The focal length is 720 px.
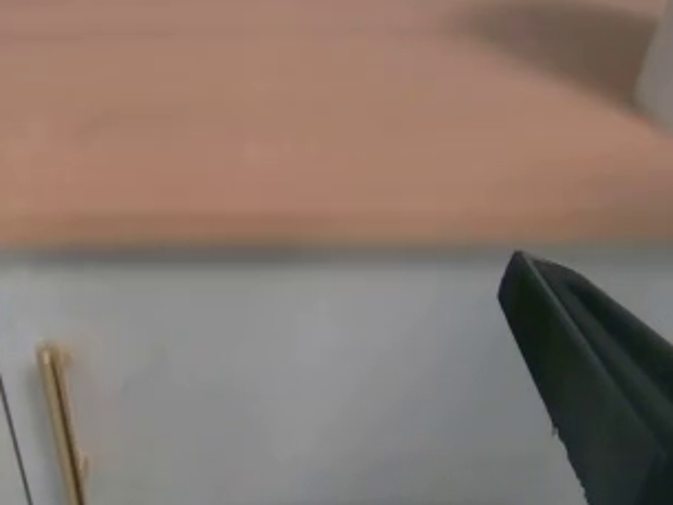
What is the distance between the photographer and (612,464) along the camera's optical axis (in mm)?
103

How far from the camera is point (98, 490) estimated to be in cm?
44.5

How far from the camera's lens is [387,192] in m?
0.34

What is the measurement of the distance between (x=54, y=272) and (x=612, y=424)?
0.957 ft

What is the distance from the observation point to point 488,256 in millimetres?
378

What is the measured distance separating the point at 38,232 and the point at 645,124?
12.79 inches

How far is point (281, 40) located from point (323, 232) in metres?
0.23

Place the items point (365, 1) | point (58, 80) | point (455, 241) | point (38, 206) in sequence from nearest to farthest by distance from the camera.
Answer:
point (38, 206) < point (455, 241) < point (58, 80) < point (365, 1)

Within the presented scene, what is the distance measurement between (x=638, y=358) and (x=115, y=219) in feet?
0.81

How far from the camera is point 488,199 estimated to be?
0.35 meters

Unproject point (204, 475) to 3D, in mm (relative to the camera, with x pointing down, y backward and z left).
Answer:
(144, -450, 85)

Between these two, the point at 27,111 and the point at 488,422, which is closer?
the point at 27,111

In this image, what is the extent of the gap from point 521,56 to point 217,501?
0.36 m

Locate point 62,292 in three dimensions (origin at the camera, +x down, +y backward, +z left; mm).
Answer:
(19, -345, 138)

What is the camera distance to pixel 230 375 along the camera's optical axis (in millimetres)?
399

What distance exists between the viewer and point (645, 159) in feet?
1.28

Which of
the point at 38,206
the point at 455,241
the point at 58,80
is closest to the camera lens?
the point at 38,206

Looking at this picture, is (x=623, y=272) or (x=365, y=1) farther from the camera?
(x=365, y=1)

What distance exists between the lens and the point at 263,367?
39.8cm

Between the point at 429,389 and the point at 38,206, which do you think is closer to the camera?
the point at 38,206

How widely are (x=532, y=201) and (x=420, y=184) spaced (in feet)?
0.17

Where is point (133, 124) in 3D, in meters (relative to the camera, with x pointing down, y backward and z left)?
(-0.069, -0.375, 0.108)

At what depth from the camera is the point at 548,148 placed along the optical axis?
38.9 centimetres
